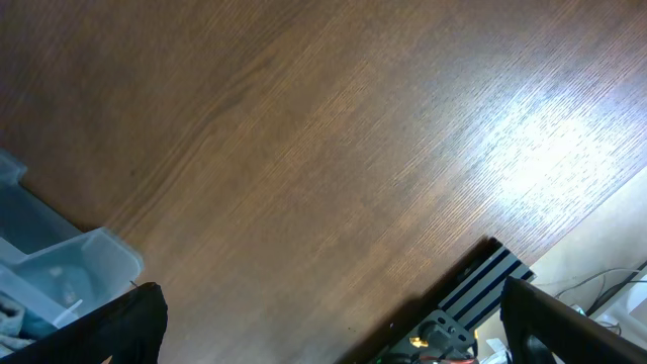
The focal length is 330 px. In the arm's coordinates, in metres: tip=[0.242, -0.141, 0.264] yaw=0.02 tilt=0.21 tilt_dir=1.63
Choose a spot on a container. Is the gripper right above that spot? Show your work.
Container: pixel (61, 268)
Where the gripper would land: (324, 158)
Gap right in the image: about -0.245 m
Gap up in the image: about -0.093 m
Image right, in the arm's axes = (cos(yaw), sin(yaw)) = (cos(0.02), sin(0.02)) = (1.000, 0.020)
Image up, in the arm's axes = (-sin(yaw), cos(yaw)) = (-0.020, 1.000)
Move = gap right * image right + gap up * image up = -0.245 * (1.000, 0.020) + (-0.093) * (-0.020, 1.000) = (-0.243, -0.098) m
Target = tip + move = (0.242, -0.141) + (-0.243, -0.098) = (-0.001, -0.239) m
Distance to move = sqrt((-0.243)^2 + (-0.098)^2) = 0.262 m
Lined up (within 0.02 m)? 0.262 >= 0.02, so no
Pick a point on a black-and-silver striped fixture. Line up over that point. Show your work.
Black-and-silver striped fixture: pixel (485, 288)
Where the gripper would land: (324, 158)
Gap right in the image: about 0.189 m
Gap up in the image: about -0.147 m
Image right, in the arm's axes = (cos(yaw), sin(yaw)) = (cos(0.02), sin(0.02)) = (1.000, 0.020)
Image up, in the arm's axes = (-sin(yaw), cos(yaw)) = (-0.020, 1.000)
Move = gap right * image right + gap up * image up = 0.189 * (1.000, 0.020) + (-0.147) * (-0.020, 1.000) = (0.192, -0.143) m
Target = tip + move = (0.242, -0.141) + (0.192, -0.143) = (0.434, -0.284) m
Distance to move = sqrt(0.192^2 + (-0.143)^2) = 0.239 m
Lined up already (within 0.02 m)? 0.239 >= 0.02, so no
